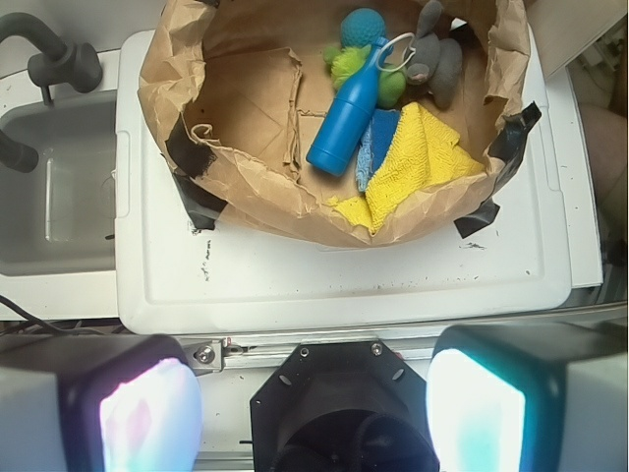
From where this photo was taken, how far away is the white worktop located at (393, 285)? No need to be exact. The white worktop located at (393, 285) sits about 283 mm away.
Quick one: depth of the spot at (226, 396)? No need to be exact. It's roughly 287 mm from the lens.
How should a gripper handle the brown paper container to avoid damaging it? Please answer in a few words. Gently, without tearing the paper.
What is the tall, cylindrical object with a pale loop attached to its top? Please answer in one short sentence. It is a bottle with a carrying loop.
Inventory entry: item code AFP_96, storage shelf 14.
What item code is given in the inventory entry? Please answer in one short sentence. The item code is AFP_96.
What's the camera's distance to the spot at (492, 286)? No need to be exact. I'd estimate 279 mm.
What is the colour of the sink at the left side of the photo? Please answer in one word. Grey
